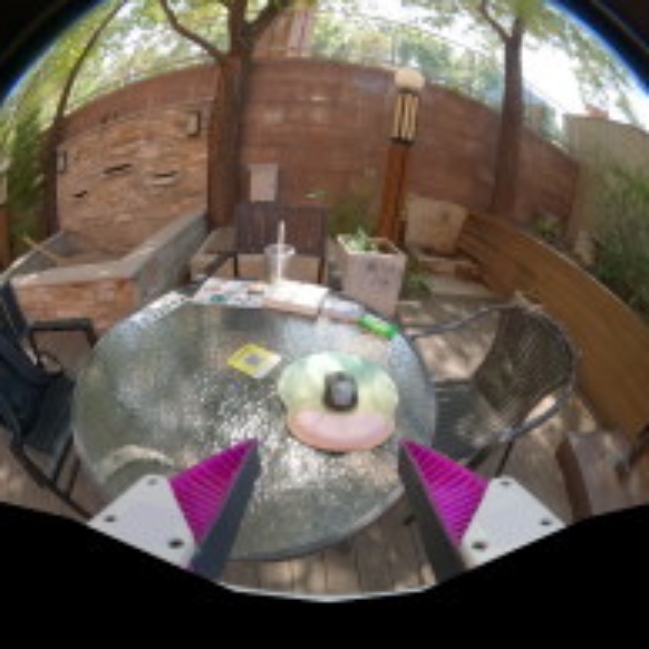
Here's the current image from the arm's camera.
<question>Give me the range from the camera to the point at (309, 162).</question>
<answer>About 124.4in.</answer>
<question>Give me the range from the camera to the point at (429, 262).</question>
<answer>About 124.8in.</answer>
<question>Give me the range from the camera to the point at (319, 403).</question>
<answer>About 20.0in.</answer>
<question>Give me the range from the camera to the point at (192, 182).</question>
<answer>About 113.7in.</answer>
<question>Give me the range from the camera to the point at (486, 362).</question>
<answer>About 41.9in.</answer>
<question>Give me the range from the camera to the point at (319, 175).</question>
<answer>About 128.6in.</answer>
